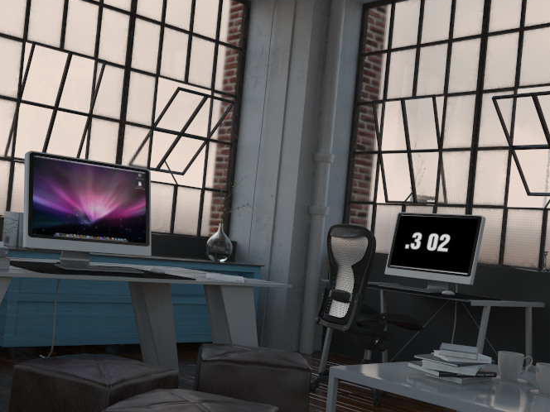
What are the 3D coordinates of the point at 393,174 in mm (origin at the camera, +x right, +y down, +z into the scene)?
(1027, -269, 6516)

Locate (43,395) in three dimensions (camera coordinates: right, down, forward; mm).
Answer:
(-807, 661, 2498)

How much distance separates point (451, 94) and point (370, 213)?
4.03 ft

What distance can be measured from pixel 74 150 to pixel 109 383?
3757mm

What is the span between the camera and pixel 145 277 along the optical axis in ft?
11.3

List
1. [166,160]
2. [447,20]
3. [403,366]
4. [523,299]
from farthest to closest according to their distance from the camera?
[166,160] > [447,20] > [523,299] > [403,366]

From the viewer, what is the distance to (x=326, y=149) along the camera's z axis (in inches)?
251

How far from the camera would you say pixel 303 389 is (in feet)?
9.89

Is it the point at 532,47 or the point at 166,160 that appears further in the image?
the point at 166,160

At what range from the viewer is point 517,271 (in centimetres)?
536

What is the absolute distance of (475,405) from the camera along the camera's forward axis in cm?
249

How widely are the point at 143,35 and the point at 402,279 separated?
2.96 meters

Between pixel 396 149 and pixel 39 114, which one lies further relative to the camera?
pixel 396 149

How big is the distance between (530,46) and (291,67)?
1.95m

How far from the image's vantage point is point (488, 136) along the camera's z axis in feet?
19.1

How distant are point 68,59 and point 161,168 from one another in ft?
4.91

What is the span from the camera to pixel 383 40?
6.66 m

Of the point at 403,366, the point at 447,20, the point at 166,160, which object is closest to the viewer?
the point at 403,366

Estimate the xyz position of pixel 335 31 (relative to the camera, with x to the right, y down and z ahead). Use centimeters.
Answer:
(51, -150, 642)

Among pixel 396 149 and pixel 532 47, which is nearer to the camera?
pixel 532 47

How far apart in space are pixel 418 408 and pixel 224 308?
148 cm

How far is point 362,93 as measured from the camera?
6.77 metres

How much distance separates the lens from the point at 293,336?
6.33 m
